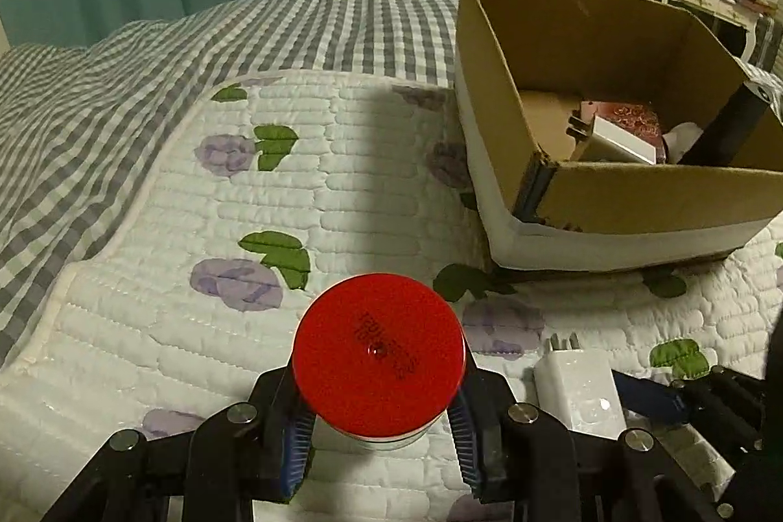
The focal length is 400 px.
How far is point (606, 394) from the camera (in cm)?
16.1
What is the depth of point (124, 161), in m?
0.215
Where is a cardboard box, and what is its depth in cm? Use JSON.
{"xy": [674, 190], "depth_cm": 14.1}
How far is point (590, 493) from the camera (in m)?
0.061
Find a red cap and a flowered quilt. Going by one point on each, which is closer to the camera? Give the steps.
Red cap: pixel (379, 355), depth ≈ 8.3 cm
Flowered quilt: pixel (201, 248), depth ≈ 20.4 cm
Compare the depths: 8.3 < 20.4
Closer: red cap
